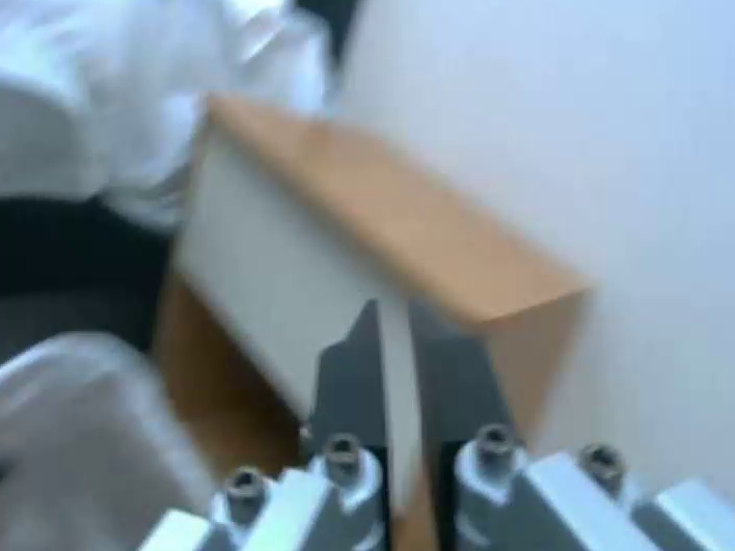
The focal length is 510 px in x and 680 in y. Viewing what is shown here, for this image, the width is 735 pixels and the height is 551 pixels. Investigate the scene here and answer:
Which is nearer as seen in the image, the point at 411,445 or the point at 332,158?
the point at 411,445

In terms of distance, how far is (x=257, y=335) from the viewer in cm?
55.6

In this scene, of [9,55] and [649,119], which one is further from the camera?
[649,119]

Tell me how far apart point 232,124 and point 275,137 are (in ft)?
0.157

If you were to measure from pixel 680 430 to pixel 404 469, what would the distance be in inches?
15.11

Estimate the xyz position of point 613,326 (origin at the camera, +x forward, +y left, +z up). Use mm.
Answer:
(651, -316, -49)

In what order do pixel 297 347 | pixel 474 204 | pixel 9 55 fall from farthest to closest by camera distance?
pixel 474 204 → pixel 297 347 → pixel 9 55

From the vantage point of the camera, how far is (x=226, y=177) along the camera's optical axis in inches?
22.55

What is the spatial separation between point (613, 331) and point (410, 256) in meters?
0.357

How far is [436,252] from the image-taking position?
478mm

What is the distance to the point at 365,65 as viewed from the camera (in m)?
0.881

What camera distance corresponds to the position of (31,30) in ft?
1.281

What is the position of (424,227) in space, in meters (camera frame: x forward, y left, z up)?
(0.533, -0.059, 0.038)

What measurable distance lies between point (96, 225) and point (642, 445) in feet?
2.412

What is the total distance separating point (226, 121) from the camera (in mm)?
552

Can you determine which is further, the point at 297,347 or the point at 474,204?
the point at 474,204

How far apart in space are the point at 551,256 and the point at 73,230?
0.635 m

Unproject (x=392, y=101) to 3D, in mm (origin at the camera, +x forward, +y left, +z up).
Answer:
(849, -42, 219)

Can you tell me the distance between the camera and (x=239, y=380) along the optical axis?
82.4 centimetres

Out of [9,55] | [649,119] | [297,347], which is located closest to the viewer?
[9,55]

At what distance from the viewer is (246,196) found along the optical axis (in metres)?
0.552

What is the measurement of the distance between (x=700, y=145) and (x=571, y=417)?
0.976ft

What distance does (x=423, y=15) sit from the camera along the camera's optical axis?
31.78 inches
